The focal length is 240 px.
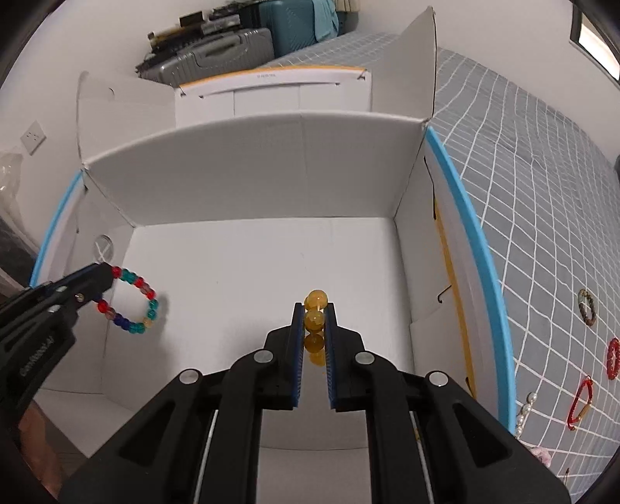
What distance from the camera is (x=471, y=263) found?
0.337 feet

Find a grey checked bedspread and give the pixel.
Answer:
(543, 193)

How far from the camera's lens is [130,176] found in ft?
0.571

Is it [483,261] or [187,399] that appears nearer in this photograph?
[187,399]

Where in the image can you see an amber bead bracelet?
[315,319]

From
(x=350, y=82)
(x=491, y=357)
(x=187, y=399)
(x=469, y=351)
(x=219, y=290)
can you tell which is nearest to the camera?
(x=187, y=399)

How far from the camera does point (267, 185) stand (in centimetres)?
20.6

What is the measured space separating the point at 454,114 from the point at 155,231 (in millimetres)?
618

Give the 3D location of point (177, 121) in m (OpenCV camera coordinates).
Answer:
(-0.250, -0.234, 0.326)

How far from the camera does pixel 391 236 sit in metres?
0.234

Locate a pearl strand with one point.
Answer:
[524, 413]

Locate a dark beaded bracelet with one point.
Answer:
(586, 307)

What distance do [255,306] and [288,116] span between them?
0.156 metres

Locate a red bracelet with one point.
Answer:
(613, 358)

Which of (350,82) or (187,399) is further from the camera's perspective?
(350,82)

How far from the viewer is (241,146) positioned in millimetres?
167

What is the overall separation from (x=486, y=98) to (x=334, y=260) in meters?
0.764

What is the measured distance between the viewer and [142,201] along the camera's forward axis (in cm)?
20.9

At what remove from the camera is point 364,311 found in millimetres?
199

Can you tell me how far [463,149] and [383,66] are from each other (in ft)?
0.673

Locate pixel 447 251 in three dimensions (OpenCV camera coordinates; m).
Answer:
(0.079, -0.001, 0.130)

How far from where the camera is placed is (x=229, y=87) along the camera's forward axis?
0.308 meters
